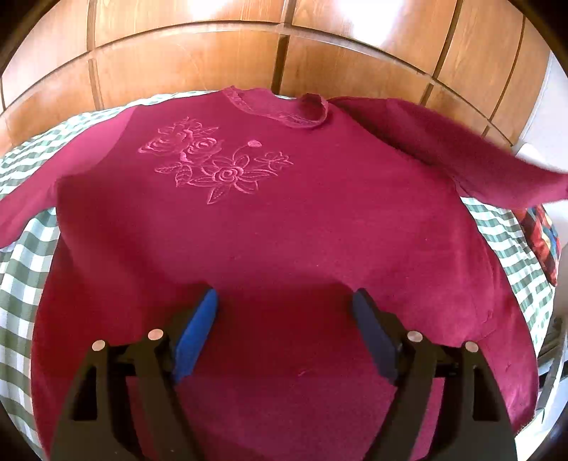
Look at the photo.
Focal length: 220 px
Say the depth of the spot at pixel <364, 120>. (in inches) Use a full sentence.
The spot at pixel <364, 120> sits 9.4 in from the camera.
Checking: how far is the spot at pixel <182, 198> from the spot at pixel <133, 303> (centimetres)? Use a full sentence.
The actual distance between the spot at pixel <182, 198> and the spot at pixel <133, 303> is close to 7.7 cm.
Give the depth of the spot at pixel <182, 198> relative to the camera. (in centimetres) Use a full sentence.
The estimated depth of the spot at pixel <182, 198> from the camera is 13.7 cm.
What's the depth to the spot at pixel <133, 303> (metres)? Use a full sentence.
The distance from the camera to the spot at pixel <133, 303> is 0.094 m.
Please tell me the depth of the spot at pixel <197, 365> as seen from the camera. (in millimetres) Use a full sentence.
The z-distance from the camera to the spot at pixel <197, 365> is 86 mm.
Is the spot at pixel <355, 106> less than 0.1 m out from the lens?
no
